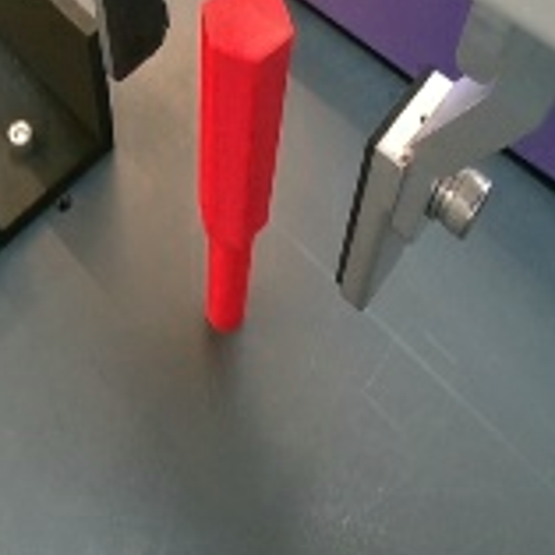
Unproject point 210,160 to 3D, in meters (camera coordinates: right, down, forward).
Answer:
(-0.018, -0.023, 0.146)

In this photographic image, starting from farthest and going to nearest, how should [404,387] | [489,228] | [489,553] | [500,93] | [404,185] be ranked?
[489,228], [404,387], [489,553], [404,185], [500,93]

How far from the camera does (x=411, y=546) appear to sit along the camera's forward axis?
0.183 m

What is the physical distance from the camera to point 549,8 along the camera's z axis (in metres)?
0.065

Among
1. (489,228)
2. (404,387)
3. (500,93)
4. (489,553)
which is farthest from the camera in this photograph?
(489,228)

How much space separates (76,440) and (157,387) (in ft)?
0.101

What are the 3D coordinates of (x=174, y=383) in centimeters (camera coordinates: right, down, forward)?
(-3.7, 2.8, 19.4)

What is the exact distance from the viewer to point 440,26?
249 mm

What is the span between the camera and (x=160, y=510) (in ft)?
0.576

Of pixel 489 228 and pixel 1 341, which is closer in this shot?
pixel 1 341

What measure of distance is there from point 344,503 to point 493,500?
0.163 feet

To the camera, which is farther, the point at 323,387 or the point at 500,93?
the point at 323,387

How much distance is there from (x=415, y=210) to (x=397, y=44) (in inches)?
6.42

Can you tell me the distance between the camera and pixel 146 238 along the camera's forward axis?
0.218 m

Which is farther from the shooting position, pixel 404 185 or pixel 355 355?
pixel 355 355

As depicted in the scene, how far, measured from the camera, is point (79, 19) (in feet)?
0.644

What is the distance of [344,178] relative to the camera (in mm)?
244

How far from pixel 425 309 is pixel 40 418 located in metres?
0.146

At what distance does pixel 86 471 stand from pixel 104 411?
0.65 inches

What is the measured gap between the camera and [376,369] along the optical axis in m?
0.207

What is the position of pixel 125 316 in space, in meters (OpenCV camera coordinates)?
(-0.057, 0.011, 0.203)

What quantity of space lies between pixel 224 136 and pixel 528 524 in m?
0.139

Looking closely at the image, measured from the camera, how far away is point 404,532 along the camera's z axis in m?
0.184
